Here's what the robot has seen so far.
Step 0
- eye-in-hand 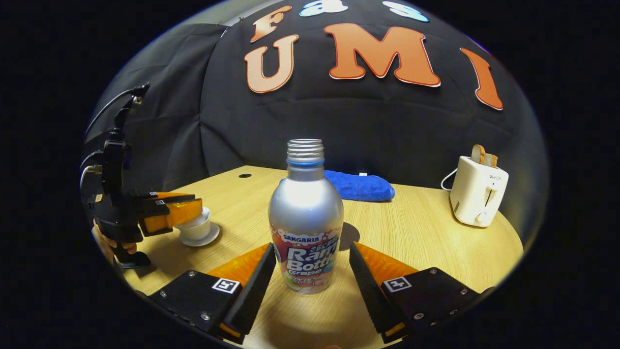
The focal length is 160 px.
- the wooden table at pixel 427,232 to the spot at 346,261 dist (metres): 0.179
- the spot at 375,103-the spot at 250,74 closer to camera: spot at 375,103
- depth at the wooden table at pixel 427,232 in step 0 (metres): 0.221
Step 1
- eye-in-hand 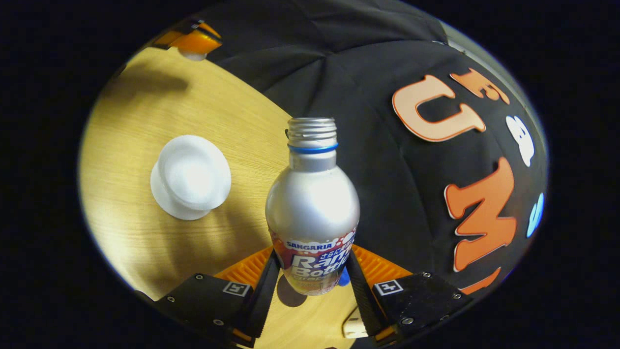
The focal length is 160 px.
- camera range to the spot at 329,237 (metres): 0.074
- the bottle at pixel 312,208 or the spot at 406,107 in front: bottle at pixel 312,208
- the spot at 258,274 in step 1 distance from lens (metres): 0.081
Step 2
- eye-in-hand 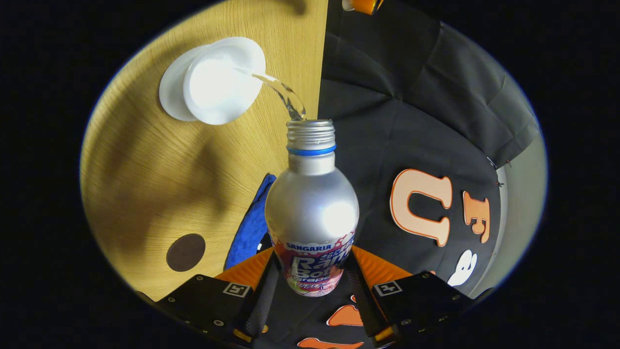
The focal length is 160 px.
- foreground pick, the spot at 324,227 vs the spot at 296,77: spot at 324,227
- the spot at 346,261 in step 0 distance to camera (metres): 0.185
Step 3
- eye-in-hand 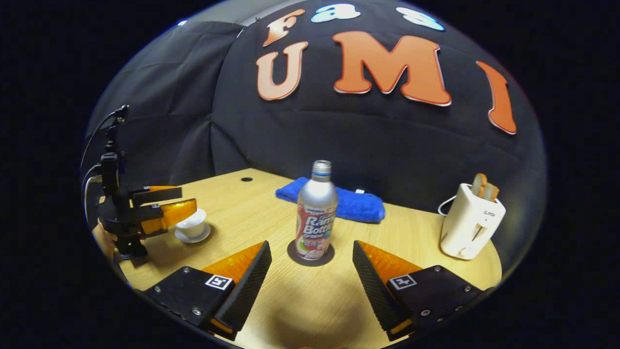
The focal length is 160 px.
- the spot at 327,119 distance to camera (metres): 0.452
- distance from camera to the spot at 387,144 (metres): 0.385
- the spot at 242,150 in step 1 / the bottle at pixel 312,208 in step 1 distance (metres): 0.288
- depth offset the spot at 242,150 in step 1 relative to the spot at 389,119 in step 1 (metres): -0.123
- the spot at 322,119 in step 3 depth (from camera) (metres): 0.460
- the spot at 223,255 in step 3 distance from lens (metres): 0.221
